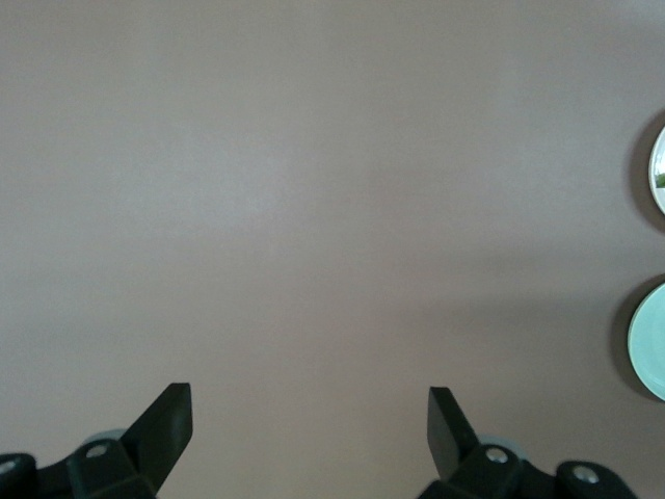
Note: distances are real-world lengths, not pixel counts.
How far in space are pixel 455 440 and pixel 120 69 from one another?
2.195ft

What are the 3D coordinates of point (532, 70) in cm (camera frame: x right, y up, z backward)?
(27.3, 25.5, -55.4)

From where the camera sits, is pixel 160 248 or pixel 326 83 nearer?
pixel 326 83

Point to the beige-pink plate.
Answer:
[659, 172]

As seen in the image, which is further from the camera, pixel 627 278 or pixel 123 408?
pixel 123 408

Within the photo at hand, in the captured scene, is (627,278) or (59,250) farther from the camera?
(59,250)

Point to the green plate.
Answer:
(650, 343)

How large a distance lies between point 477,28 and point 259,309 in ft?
1.66

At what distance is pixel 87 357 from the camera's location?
0.63 metres

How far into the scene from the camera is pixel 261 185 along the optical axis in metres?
0.59

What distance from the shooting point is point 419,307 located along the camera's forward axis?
0.60m

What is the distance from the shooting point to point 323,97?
1.880 feet

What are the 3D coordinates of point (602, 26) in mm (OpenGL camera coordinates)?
(362, 309, -543)

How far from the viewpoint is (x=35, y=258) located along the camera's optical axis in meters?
0.62

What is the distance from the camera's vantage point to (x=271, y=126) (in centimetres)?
58.1

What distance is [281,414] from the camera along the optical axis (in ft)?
2.05

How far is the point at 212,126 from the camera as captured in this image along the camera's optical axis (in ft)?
1.92

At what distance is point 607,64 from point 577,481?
637mm

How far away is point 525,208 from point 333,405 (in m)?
0.41
